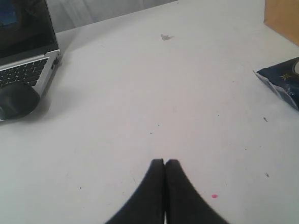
the spaghetti packet seen at (x=297, y=83) side relative to gripper (left/right) = Right
gripper advance needed to reach the spaghetti packet seen at (x=297, y=83) = 18.6 cm
